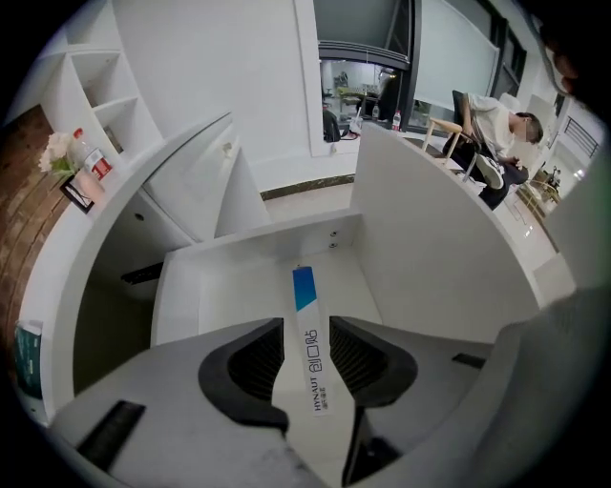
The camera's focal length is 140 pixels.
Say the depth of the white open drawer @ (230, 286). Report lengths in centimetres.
Roughly 21.4 centimetres.
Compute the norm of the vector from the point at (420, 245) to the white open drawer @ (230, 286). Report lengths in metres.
Roughly 0.254 metres in a straight line.
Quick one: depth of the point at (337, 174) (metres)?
About 1.148 metres.
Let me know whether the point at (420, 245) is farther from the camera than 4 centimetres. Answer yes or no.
Yes
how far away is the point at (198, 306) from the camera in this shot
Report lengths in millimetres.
The point at (198, 306) sits about 194 millimetres away.
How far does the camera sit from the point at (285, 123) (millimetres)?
Estimated at 759 millimetres.
